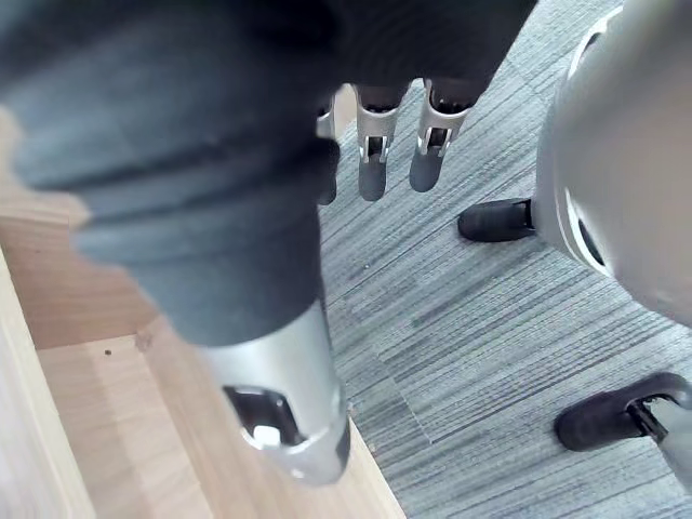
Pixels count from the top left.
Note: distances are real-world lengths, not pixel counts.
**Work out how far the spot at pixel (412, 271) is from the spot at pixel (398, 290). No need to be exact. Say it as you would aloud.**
Four centimetres.

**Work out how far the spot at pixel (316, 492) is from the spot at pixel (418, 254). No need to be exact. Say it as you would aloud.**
Forty-seven centimetres.

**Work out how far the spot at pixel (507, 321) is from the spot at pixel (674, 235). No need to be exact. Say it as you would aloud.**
Forty-one centimetres.

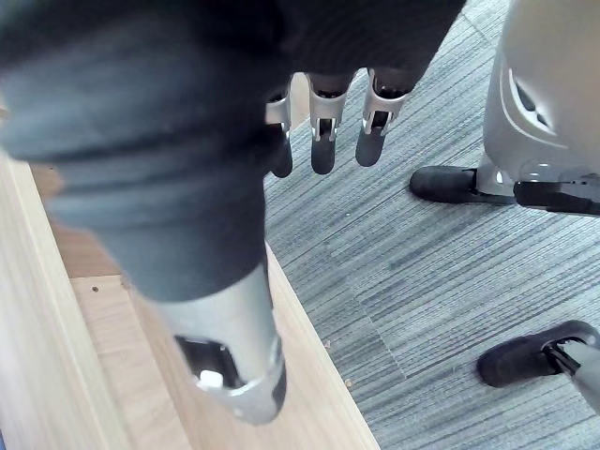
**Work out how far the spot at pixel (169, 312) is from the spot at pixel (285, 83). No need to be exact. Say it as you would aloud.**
Six centimetres.

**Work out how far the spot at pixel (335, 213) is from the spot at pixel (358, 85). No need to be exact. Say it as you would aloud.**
Twenty-seven centimetres.

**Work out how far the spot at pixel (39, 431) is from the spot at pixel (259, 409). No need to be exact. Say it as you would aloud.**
Twenty-six centimetres.

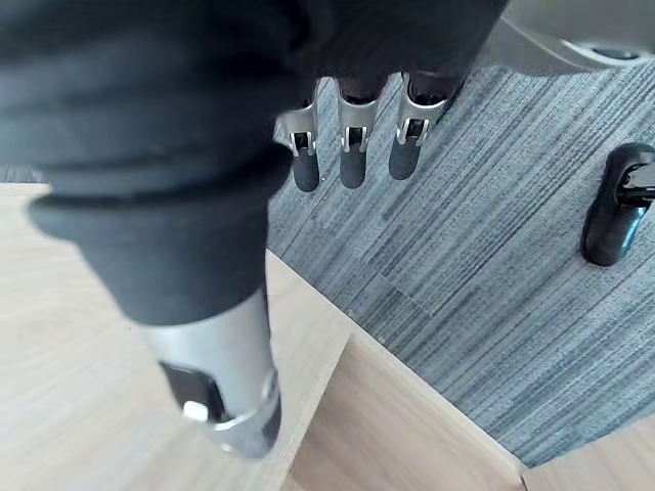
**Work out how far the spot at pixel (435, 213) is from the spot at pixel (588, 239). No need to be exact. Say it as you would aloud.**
Twenty-four centimetres.

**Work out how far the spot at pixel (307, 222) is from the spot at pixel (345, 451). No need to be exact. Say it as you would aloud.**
Forty-seven centimetres.

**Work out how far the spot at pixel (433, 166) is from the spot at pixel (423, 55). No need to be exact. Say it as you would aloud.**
Fifty-three centimetres.

